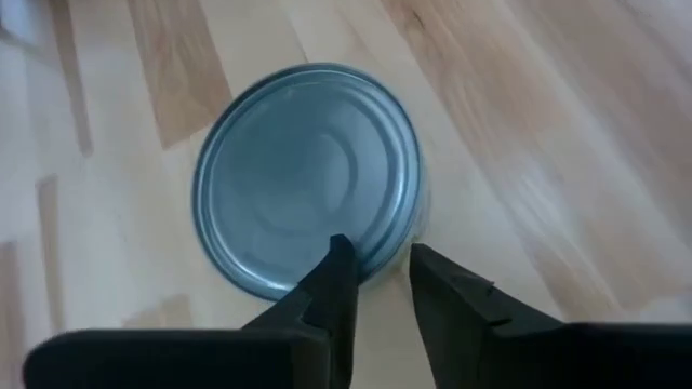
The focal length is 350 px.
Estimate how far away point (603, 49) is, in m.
0.13
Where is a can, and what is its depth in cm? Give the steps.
Location: (310, 174)
Endpoints: (192, 202), (421, 154)
Apparent span = sqrt((421 - 192)**2 + (202 - 154)**2) = 234 px
Real span ~ 8.2 cm
Distance from the camera = focal length * real span / apparent span = 350 * 8.2 / 234 = 12.3 cm
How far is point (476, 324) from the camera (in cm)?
6.2
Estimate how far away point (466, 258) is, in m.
0.13
